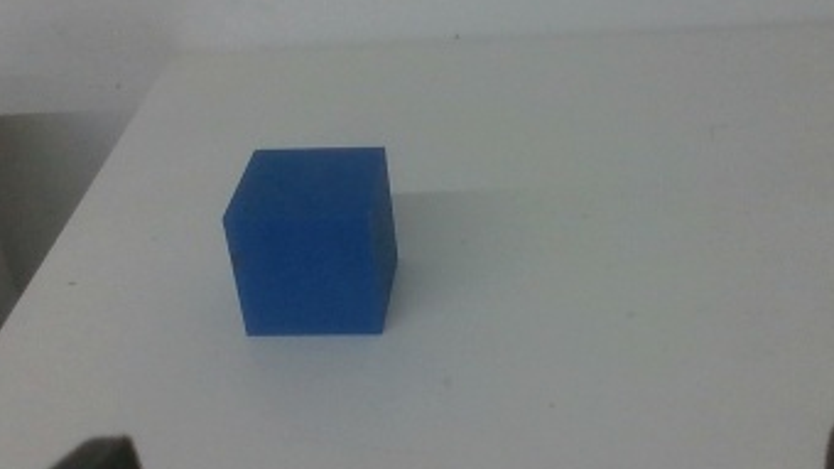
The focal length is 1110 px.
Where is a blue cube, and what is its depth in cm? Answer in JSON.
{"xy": [310, 219], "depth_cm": 36.2}
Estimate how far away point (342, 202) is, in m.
0.369
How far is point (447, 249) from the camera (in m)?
0.443
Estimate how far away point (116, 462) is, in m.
0.109
